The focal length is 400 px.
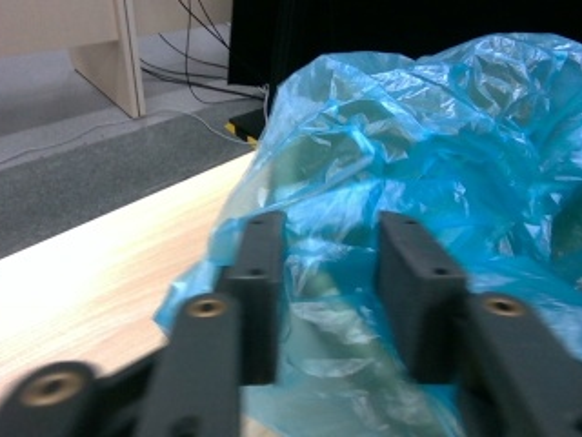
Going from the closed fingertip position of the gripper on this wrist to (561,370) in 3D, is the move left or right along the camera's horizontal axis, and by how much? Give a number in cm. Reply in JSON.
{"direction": "right", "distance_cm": 2.5}

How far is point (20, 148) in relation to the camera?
1.42 m

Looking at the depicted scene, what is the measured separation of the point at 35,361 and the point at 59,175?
4.133ft

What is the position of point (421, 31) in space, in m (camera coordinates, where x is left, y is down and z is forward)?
(-0.407, -0.583, 1.220)

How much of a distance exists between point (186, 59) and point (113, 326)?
2.03m

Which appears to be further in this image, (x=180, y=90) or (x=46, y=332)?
(x=180, y=90)

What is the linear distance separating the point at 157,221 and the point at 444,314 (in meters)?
0.34

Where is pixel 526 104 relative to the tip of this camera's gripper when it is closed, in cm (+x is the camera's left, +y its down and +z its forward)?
(-10.6, -6.5, 8.1)

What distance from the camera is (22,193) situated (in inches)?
49.66

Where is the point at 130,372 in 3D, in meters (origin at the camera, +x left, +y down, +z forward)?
(0.027, 0.026, 0.067)

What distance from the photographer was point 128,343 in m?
0.29

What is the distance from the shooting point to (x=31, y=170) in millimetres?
1346

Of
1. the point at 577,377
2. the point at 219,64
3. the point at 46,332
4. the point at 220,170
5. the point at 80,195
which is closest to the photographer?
the point at 577,377

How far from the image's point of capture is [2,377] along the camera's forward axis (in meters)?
0.26

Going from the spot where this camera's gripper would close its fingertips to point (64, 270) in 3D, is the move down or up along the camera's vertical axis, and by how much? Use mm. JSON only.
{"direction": "down", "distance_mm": 35}

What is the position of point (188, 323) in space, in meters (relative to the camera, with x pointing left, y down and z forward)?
(0.017, 0.018, 0.066)

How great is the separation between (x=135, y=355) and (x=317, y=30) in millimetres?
1438

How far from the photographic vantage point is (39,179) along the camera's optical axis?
1.32 m

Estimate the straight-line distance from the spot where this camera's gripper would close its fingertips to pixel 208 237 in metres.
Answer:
0.28

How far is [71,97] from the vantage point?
1.71m

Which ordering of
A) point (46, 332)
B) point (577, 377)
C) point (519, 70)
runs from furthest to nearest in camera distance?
point (46, 332), point (519, 70), point (577, 377)

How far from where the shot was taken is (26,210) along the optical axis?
1.21 m

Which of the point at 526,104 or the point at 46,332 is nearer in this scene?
the point at 526,104

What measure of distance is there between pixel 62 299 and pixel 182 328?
292 millimetres

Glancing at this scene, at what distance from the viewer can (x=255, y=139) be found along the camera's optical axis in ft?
5.38

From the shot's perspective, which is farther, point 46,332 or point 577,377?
point 46,332

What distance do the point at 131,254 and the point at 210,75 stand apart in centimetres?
184.8
